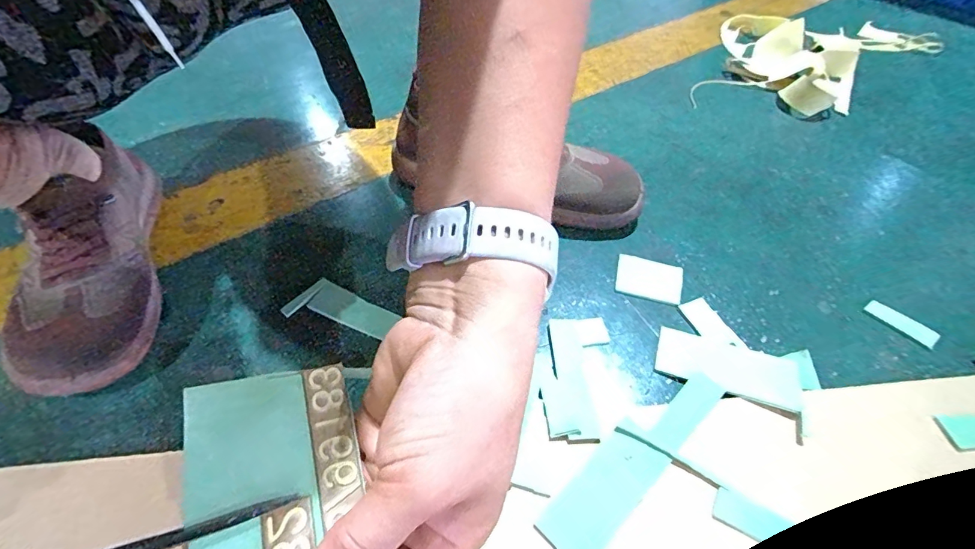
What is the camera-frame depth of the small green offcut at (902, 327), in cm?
36.1
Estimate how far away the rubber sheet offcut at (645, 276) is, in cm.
39.2
